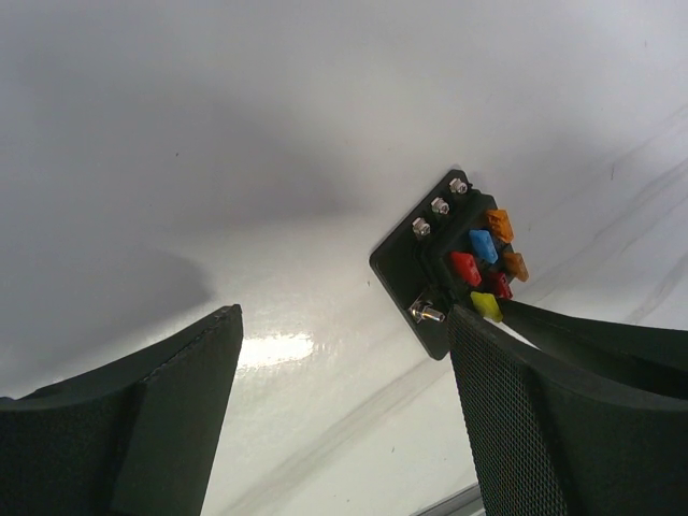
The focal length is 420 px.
Q: Depth to the spot at (633, 289), please.
A: 15.8 in
Q: depth of the spot at (420, 432)
A: 10.0 in
Q: Find which of the spot at (460, 88) and the spot at (234, 219) lies farther from the camera.
A: the spot at (460, 88)
